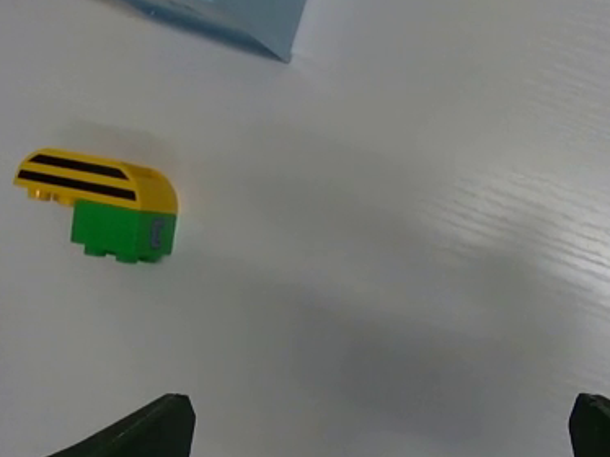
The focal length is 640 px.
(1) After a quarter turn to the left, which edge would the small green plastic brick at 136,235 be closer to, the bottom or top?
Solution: bottom
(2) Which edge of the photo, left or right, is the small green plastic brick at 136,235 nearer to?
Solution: left
